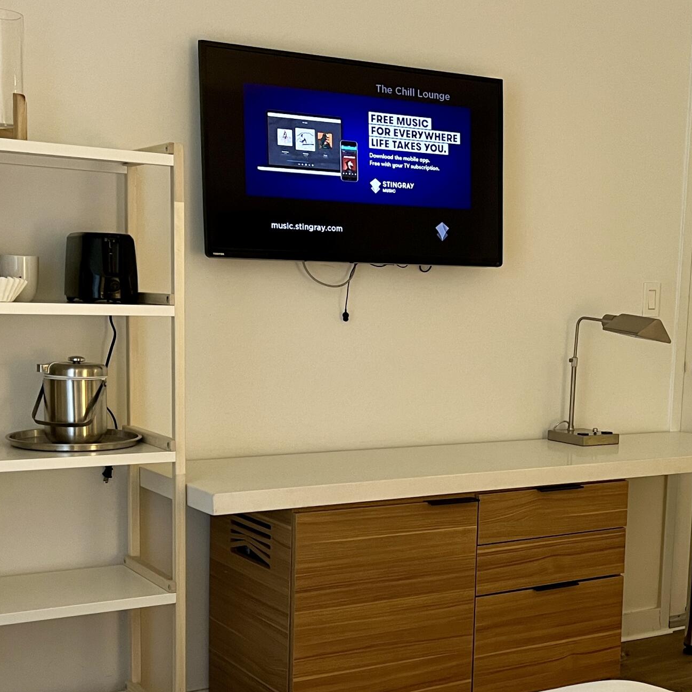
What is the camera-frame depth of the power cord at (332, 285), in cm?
328.7
